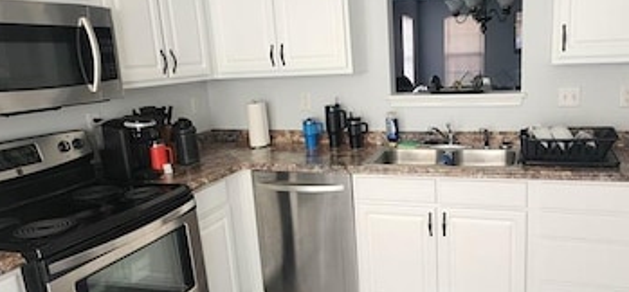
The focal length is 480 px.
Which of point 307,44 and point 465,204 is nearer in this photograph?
point 465,204

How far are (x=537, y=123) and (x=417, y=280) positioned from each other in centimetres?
111

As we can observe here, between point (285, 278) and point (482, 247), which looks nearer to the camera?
point (482, 247)

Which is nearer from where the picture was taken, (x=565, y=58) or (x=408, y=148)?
(x=565, y=58)

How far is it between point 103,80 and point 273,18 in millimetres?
991

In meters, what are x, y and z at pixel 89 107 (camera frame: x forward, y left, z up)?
(2.61, 1.13, 0.19)

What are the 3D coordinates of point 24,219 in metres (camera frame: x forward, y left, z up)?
(1.96, 1.08, -0.28)

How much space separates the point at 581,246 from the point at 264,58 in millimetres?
1952

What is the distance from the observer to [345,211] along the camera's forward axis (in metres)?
2.54

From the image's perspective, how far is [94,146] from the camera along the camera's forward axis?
257cm

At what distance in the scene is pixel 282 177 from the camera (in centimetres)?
264

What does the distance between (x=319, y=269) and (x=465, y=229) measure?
861 mm

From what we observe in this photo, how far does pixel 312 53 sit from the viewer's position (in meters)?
2.74

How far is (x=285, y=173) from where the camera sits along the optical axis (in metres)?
2.62

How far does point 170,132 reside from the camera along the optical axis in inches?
107

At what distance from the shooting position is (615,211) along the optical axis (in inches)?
78.0

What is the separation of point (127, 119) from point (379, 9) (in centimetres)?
150

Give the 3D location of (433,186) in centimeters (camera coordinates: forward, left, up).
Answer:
(231, -59, -20)

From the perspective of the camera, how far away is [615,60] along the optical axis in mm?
2112

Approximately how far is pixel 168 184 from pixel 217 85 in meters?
1.29

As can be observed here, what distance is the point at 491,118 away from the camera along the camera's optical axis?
2693mm
